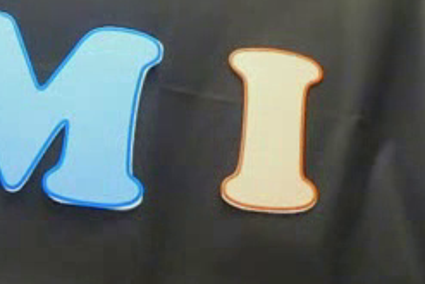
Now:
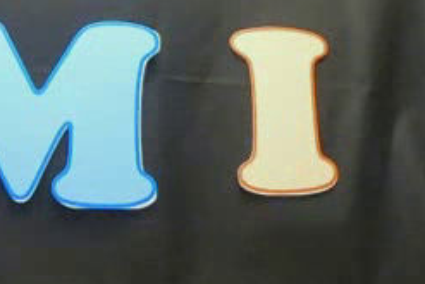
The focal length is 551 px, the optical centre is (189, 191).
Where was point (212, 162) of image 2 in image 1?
[198, 173]
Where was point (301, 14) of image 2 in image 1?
[302, 39]
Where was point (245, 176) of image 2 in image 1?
[228, 189]
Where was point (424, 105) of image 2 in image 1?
[408, 138]
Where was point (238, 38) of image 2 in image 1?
[237, 56]
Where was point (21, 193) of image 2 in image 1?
[13, 183]
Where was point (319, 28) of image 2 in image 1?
[316, 54]
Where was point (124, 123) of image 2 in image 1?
[119, 126]
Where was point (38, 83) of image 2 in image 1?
[41, 79]
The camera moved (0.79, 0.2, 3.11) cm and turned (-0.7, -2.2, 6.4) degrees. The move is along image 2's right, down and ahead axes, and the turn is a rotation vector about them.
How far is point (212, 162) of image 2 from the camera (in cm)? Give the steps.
Match in image 1: (198, 173)
Lens distortion: small
With the camera's turn undone = (198, 173) rotated by (0.7, 2.2, -6.4) degrees = (217, 164)
Parallax in x = 217 - 212 = 5 px, too small to triangulate
Depth by eye ≈ 74.5 cm
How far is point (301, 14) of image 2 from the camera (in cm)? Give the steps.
Match in image 1: (302, 39)
Lens distortion: too large to triangulate
Depth by eye ≈ 81.7 cm
